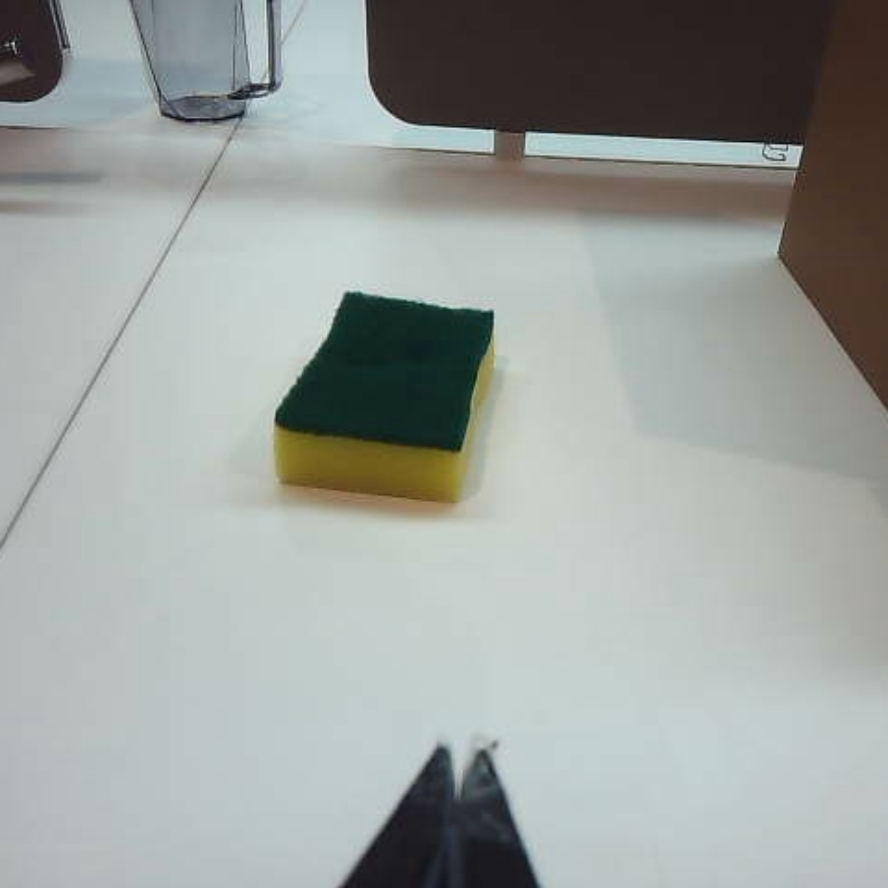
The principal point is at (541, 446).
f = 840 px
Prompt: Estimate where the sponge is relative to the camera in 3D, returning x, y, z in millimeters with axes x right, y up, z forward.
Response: -62, 11, 314

